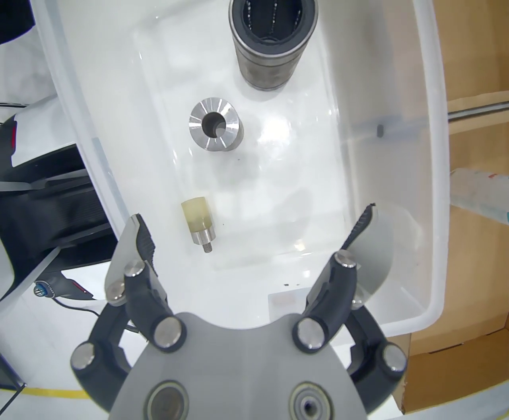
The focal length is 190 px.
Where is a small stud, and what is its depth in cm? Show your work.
Location: (198, 223)
Edge pixels: (192, 198), (209, 251)
Span in the image = sqrt((209 - 192)^2 + (251 - 198)^2) = 56 px
True span: about 6.5 cm
Depth = focal length * true span / span in the image = 190 * 6.5 / 56 = 22.1 cm
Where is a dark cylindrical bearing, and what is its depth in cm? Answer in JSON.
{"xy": [272, 43], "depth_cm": 10.9}
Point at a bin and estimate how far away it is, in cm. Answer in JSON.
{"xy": [432, 158], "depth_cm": 9.4}
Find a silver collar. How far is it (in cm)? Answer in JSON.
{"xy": [215, 125], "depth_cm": 15.1}
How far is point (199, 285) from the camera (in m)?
0.242
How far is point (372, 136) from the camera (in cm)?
14.2
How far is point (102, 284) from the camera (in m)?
0.537
